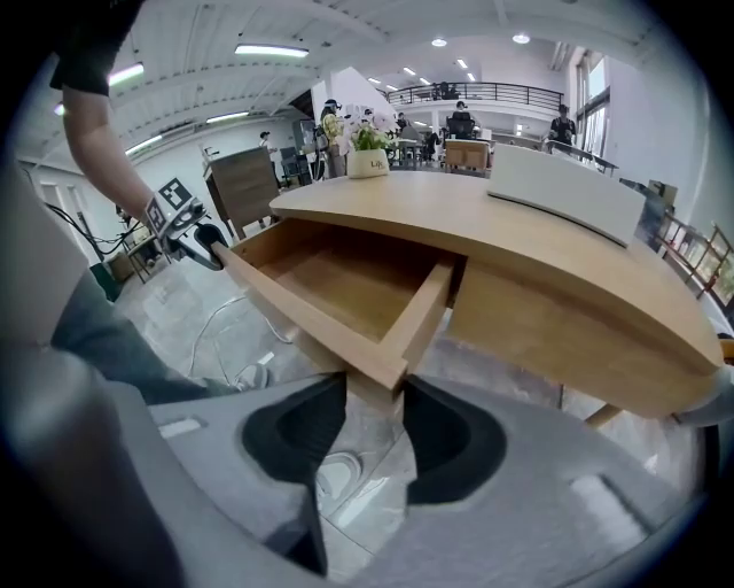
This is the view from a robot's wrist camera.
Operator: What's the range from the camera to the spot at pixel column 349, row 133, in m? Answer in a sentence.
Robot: Relative to the camera, the spot at pixel column 349, row 133 sits at a depth of 0.35 m.
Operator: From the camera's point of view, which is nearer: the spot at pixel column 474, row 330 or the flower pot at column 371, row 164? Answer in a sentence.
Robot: In the depth comparison of the spot at pixel column 474, row 330 and the flower pot at column 371, row 164, the closer one is the spot at pixel column 474, row 330.
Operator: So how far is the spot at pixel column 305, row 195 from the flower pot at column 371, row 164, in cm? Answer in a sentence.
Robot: Going straight from the spot at pixel column 305, row 195 to the flower pot at column 371, row 164 covers 24 cm.
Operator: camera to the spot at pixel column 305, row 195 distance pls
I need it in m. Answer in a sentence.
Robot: The spot at pixel column 305, row 195 is at a depth of 0.32 m.
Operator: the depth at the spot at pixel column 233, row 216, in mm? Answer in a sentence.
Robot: The spot at pixel column 233, row 216 lies at roughly 1080 mm from the camera.
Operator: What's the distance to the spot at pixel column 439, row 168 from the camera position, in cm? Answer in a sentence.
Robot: The camera is separated from the spot at pixel column 439, row 168 by 273 cm.
